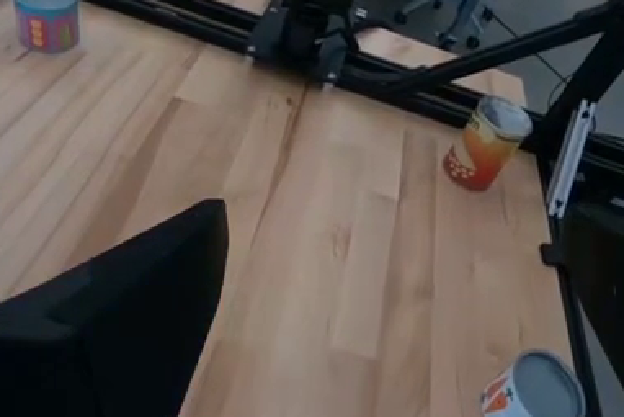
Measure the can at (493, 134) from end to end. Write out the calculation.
True size: about 11.5 cm
Endpoints: (461, 186), (512, 104)
Size in the image = sqrt((512 - 461)^2 + (186 - 104)^2) = 97 px
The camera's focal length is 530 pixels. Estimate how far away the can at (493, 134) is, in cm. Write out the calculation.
Distance = focal length * true size / size in the image = 530 * 11.5 / 97 = 62.8 cm
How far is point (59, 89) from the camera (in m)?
0.56
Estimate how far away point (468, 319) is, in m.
0.52
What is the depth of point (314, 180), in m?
0.58
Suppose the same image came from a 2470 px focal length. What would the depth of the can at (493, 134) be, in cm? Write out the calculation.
Distance = focal length * true size / size in the image = 2470 * 11.5 / 97 = 292.8 cm
